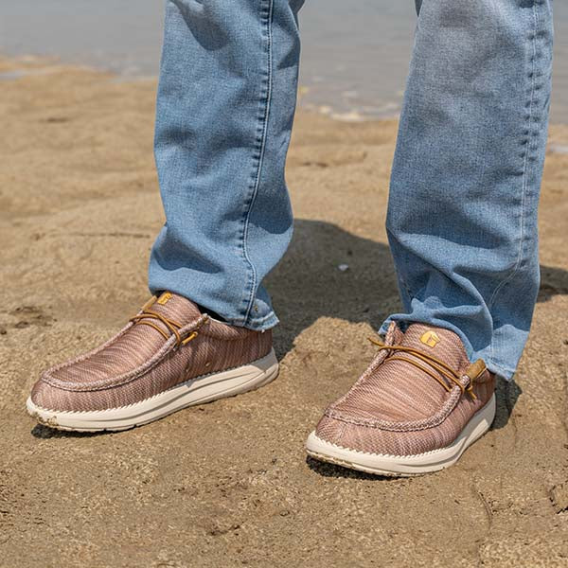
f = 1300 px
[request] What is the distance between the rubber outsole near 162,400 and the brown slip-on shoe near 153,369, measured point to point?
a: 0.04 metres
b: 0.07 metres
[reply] a: 0.04 metres
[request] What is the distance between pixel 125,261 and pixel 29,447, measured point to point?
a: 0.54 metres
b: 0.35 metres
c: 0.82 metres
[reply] a: 0.54 metres
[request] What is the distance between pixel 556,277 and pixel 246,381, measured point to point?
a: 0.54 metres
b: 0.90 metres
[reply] a: 0.54 metres
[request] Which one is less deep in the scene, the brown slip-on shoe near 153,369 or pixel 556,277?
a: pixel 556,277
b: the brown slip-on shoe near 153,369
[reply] b: the brown slip-on shoe near 153,369
